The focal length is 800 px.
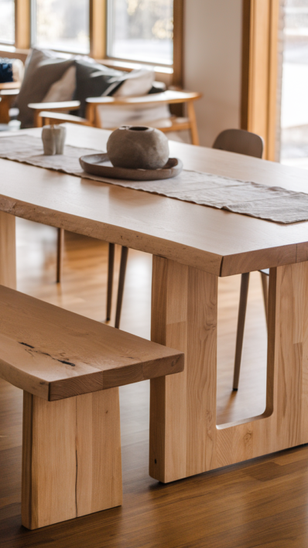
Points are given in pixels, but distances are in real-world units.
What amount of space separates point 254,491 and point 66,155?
1408mm

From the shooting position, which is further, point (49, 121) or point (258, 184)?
point (49, 121)

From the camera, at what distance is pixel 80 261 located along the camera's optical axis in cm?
424

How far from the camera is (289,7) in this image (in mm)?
4782

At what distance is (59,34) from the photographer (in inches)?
279

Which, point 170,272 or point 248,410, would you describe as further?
point 248,410

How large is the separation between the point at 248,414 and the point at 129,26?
14.7 ft

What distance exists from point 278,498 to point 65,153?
1.50 metres

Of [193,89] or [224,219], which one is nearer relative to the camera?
[224,219]

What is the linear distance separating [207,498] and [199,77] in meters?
3.82

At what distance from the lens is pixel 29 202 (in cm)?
215

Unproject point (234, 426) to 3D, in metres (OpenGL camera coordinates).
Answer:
(0.21, -0.40, -2.11)

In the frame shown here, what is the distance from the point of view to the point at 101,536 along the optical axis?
1807 mm

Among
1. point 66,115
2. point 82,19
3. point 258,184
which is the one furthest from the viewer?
point 82,19

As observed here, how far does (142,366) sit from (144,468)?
49 cm

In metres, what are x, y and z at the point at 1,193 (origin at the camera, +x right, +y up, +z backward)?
(-0.43, 0.23, -2.25)

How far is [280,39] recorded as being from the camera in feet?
15.9

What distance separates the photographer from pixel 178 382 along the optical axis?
2017 mm

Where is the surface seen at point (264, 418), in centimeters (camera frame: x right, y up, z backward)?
(30, -39, -216)

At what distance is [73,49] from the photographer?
6867 millimetres

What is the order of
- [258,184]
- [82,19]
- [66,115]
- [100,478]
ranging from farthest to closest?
[82,19] → [66,115] → [258,184] → [100,478]

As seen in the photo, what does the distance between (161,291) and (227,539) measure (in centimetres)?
61

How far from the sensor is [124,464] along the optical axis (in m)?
2.16
